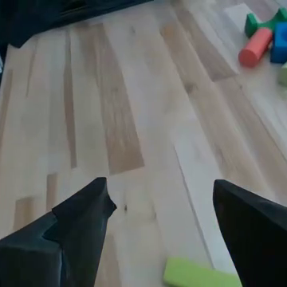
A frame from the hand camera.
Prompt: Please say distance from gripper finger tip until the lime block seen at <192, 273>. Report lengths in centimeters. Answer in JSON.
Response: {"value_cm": 17.2}

